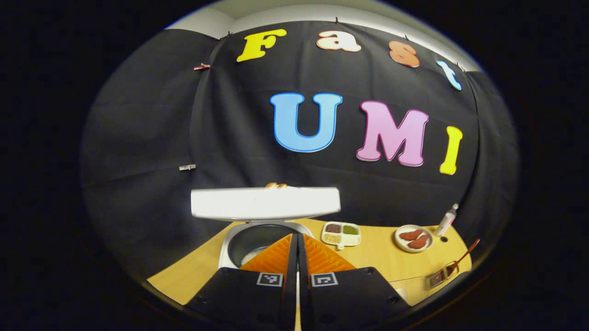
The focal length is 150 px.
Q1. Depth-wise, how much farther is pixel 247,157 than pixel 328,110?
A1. 13.5 centimetres

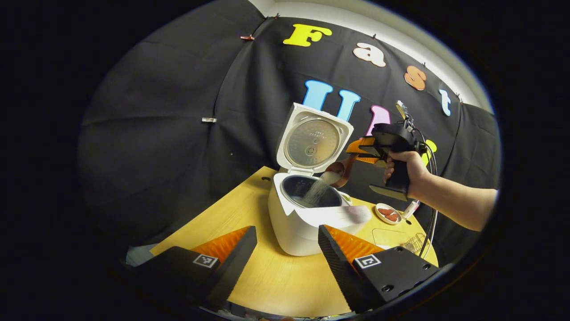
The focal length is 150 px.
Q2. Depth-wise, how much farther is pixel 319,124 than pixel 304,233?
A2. 18.0 centimetres

